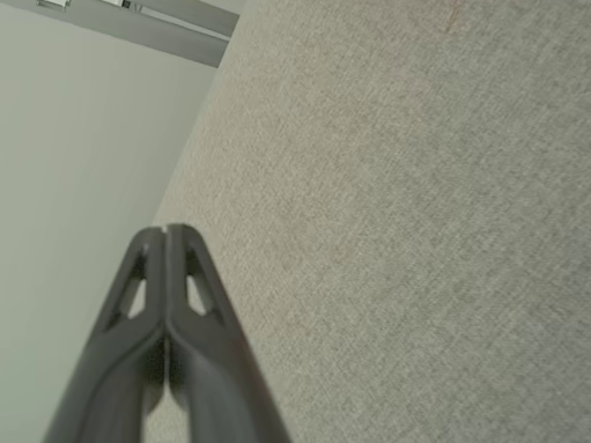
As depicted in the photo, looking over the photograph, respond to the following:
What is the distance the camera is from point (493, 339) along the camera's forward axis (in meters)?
0.188

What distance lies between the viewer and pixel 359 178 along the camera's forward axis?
24.7cm

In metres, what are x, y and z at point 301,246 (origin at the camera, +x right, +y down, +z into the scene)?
(0.002, 0.012, 0.270)

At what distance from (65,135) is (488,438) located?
0.656m

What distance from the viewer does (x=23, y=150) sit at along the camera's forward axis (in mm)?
700

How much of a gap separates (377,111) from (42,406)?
952 millimetres

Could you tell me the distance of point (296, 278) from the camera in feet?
0.882

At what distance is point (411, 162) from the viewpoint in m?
0.226

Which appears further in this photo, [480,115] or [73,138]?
[73,138]

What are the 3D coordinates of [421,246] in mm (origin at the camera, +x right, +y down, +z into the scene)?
(42, 9, 214)

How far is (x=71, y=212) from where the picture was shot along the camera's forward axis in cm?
77.9

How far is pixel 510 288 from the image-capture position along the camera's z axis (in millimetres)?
186

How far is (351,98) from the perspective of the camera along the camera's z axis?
0.858 feet

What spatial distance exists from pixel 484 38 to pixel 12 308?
0.827m

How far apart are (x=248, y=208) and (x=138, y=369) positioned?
249 mm

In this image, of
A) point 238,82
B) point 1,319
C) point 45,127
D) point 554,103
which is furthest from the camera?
point 1,319

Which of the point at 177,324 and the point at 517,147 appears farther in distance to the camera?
the point at 517,147

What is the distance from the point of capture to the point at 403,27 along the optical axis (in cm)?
24.4

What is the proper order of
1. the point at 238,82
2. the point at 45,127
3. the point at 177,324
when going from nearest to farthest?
the point at 177,324
the point at 238,82
the point at 45,127

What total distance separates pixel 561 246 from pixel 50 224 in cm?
73.2

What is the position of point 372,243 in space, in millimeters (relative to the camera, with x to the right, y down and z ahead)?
(28, 8, 233)

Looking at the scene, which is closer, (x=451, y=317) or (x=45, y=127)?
(x=451, y=317)

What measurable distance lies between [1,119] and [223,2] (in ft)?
1.041
